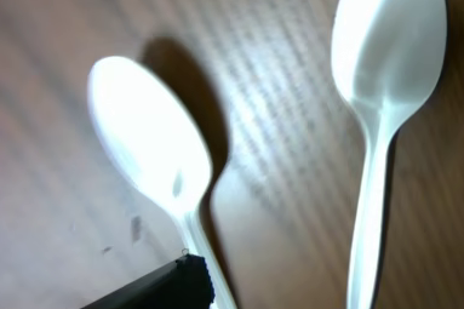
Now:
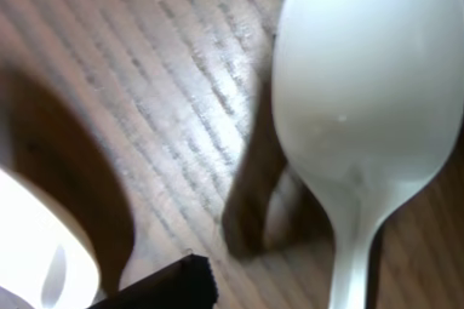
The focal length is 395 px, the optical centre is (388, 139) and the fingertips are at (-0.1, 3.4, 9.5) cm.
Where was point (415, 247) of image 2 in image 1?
[416, 156]
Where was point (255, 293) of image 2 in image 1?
[307, 196]
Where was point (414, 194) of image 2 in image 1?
[412, 115]
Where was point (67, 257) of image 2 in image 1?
[183, 170]
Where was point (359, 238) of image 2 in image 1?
[379, 148]
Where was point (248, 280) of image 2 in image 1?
[303, 185]
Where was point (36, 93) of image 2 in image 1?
[178, 54]
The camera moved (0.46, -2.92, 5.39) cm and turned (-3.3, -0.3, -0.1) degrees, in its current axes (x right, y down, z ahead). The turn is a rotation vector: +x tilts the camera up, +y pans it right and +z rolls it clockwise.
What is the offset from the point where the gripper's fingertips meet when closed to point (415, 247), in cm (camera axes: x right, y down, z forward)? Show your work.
Same point in image 1: (416, 156)
Lens distortion: small
Corrected for the turn = (416, 156) rotated by (3.3, 0.3, 0.1) degrees = (418, 133)
Shift in y = 133 − 247 = -114 px
Pixels from centre = 133 − 139 = -6 px
Depth = (focal length × move down − pixels from centre × move ahead) / shift = (395 × (-2.92) − (-6) × 5.39) / (-114) = (-1153.4 − (-32.34)) / (-114) = -1121.06 / (-114) = 9.8 cm
Right of the camera = (x − centre x) × depth / focal length = (415 − 388) × 9.8 / 395 = 0.7 cm
Down from the camera = (y − centre y) × depth / focal length = (247 − 139) × 9.8 / 395 = 2.7 cm
From the fingertips = (right, down, depth) − fingertips = (0.7, 2.7, 9.8) − (-0.1, 3.4, 9.5) = (0.8, -0.7, 0.3) cm
Is that point where the fingertips would close? maybe
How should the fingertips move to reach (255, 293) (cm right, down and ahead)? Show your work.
Same point in image 1: (307, 196)
Lens distortion: small
Corrected for the turn = (307, 196) rotated by (3.3, 0.3, 0.1) degrees = (310, 173)
Shift in y = 173 − 293 = -120 px
Pixels from centre = 173 − 139 = 34 px
Depth = (focal length × move down − pixels from centre × move ahead) / shift = (395 × (-2.92) − 34 × 5.39) / (-120) = (-1153.4 − 183.26) / (-120) = -1336.66 / (-120) = 11.1 cm
Right of the camera = (x − centre x) × depth / focal length = (255 − 388) × 11.1 / 395 = -3.7 cm
Down from the camera = (y − centre y) × depth / focal length = (293 − 139) × 11.1 / 395 = 4.3 cm
From the fingertips = (right, down, depth) − fingertips = (-3.7, 4.3, 11.1) − (-0.1, 3.4, 9.5) = (-3.6, 0.9, 1.6) cm
Is that point where the fingertips would close? maybe
